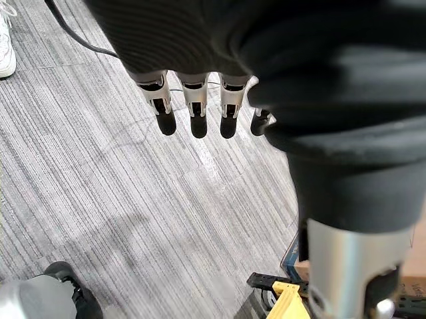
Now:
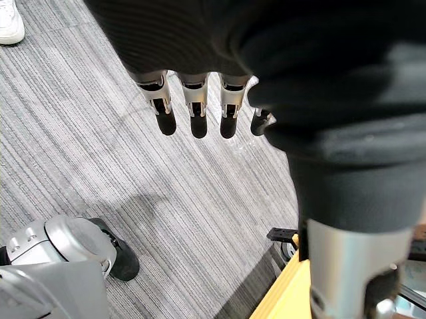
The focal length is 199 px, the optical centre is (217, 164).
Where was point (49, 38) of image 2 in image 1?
[40, 75]
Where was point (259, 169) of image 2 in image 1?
[240, 210]
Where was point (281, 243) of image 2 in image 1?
[261, 291]
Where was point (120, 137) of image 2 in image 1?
[100, 174]
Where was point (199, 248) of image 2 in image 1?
[173, 297]
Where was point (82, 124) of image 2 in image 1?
[62, 159]
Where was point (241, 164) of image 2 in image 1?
[223, 204]
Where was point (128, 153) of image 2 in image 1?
[106, 191]
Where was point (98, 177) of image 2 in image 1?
[70, 216]
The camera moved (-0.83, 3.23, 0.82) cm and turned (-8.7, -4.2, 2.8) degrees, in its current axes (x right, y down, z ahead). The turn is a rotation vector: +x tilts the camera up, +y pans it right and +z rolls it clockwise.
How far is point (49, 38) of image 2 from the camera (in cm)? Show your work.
Same point in image 1: (40, 75)
Lens distortion: small
With the camera's turn undone = (40, 75) rotated by (8.7, 4.2, -2.8) degrees = (47, 52)
Disparity in y = 52 - 38 = 14 px
Pixels from centre = 52 - 164 = -112 px
Depth = (focal length * move down - pixels from centre * move ahead) / disparity = (199 * 3.23 - (-112) * 0.82) / 14 = (642.77 - (-91.84)) / 14 = 734.61 / 14 = 52.5 cm
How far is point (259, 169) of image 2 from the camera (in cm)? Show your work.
Same point in image 1: (240, 210)
Lens distortion: small
With the camera's turn undone = (240, 210) rotated by (8.7, 4.2, -2.8) degrees = (256, 178)
Disparity in y = 178 - 169 = 9 px, too small to triangulate
Estimated depth: about 78.4 cm
